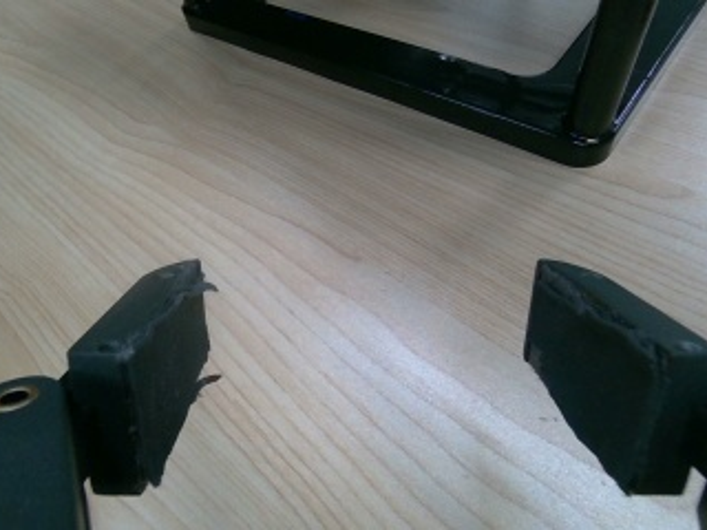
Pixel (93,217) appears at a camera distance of 0.235 m.
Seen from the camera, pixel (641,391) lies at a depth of 0.070 m.
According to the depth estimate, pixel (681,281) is 0.171 m from the camera.
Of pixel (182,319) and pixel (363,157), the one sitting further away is pixel (363,157).
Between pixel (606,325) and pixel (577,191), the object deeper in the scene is pixel (577,191).
